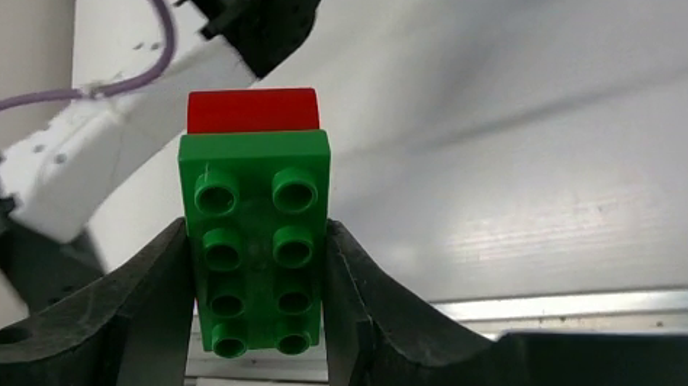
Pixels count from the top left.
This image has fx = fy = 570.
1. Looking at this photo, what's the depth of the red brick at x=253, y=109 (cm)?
13.4 centimeters
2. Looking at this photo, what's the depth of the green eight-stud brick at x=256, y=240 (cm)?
13.0 centimeters
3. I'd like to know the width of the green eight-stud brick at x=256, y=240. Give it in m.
0.030 meters
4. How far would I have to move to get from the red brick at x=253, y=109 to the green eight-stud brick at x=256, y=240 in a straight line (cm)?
3.0 centimeters
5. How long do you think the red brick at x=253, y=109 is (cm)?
3.1 centimeters
